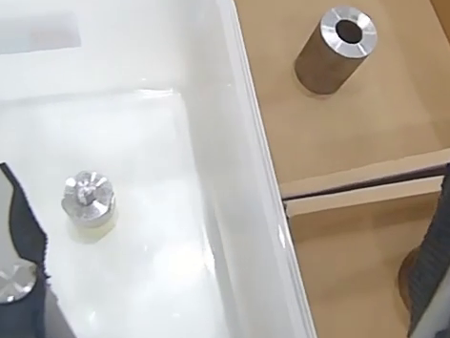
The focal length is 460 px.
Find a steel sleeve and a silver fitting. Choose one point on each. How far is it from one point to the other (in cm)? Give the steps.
Steel sleeve: at (337, 50), depth ≈ 27.8 cm
Silver fitting: at (88, 200), depth ≈ 21.7 cm
Difference in the image plane ≈ 15.3 cm
Depth difference = 27.8 − 21.7 = 6.1 cm
Distance = √(difference in the image plane² + depth difference²) = √(15.3² + 6.1²) = 16.5 cm
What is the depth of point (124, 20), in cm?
23.3
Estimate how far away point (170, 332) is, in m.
0.251
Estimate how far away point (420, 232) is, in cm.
30.4
